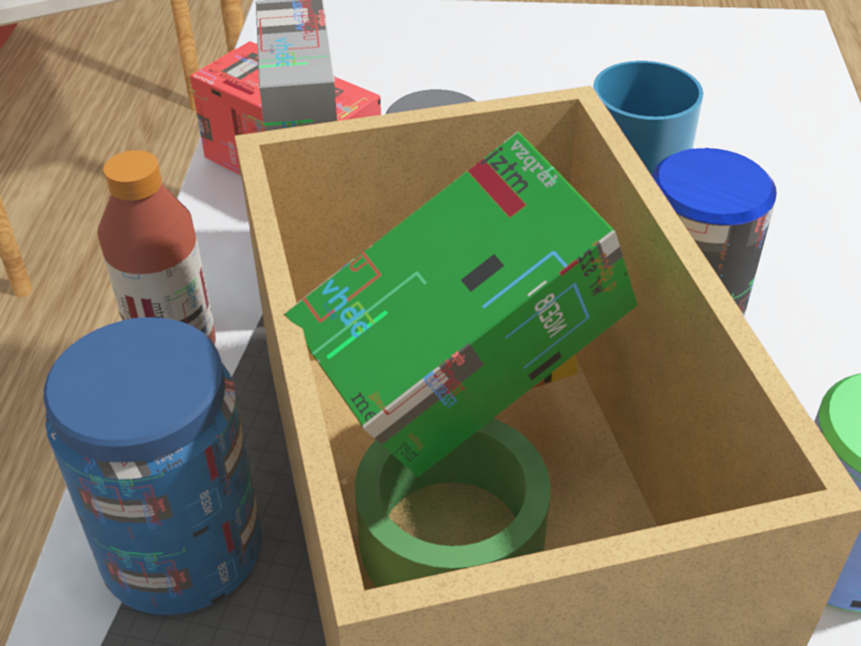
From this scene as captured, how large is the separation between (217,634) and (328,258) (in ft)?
0.716

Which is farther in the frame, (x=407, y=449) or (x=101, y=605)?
(x=101, y=605)

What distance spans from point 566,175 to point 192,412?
273 mm

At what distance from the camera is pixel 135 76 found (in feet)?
6.865

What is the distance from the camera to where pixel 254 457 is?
639 millimetres

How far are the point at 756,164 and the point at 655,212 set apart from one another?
161 millimetres

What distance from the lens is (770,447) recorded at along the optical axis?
1.472 feet

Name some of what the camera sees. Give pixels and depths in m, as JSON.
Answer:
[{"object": "jar", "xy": [155, 463], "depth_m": 0.482}, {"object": "box", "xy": [466, 304], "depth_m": 0.454}]

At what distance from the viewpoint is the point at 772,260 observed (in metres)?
0.767

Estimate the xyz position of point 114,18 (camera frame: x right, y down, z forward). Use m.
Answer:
(-0.655, -0.631, 2.256)

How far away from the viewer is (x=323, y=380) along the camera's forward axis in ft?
2.226

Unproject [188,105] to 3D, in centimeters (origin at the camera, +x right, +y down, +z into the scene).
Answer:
(-44.8, -40.3, 201.9)

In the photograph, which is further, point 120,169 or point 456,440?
point 120,169

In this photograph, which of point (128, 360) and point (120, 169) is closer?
point (128, 360)

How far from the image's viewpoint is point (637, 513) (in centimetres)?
60.5

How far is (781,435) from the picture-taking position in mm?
438

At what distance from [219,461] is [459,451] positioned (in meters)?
0.149

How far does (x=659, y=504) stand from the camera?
58.9 cm
